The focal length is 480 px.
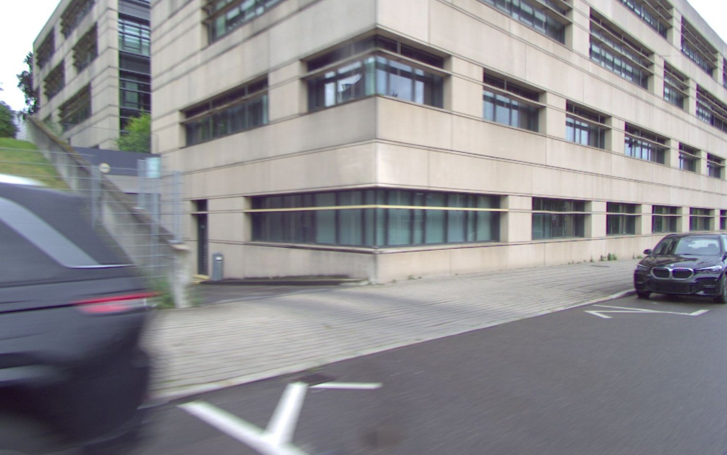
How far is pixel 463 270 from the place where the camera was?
16.3 metres

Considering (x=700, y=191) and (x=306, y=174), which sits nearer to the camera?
(x=306, y=174)

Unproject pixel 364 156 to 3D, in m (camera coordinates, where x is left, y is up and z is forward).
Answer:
(-0.02, 1.92, 13.68)

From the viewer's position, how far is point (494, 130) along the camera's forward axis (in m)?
17.5

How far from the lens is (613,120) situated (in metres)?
25.6

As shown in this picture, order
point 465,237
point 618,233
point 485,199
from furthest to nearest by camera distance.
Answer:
point 618,233 > point 485,199 > point 465,237

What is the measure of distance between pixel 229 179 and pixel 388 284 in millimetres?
9488

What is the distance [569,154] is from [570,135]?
232 centimetres

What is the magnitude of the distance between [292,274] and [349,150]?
4.70 meters

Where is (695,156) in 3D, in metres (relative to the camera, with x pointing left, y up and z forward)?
(-24.96, 5.11, 38.59)

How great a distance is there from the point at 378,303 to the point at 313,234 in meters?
6.93

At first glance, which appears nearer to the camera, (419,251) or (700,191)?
(419,251)

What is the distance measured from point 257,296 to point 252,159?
8485 mm

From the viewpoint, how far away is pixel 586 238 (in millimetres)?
23173

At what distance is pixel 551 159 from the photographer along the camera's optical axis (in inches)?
806

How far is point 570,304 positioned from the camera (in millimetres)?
10607

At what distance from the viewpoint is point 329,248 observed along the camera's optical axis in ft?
48.7

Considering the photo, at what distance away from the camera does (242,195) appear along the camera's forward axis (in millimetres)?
18500

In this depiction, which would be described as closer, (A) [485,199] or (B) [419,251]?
(B) [419,251]

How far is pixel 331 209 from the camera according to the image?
15904 millimetres

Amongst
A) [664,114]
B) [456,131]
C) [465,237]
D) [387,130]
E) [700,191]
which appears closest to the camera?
[387,130]

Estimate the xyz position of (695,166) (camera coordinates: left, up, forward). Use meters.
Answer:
(-25.03, 4.44, 38.64)

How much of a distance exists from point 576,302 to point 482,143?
25.2ft
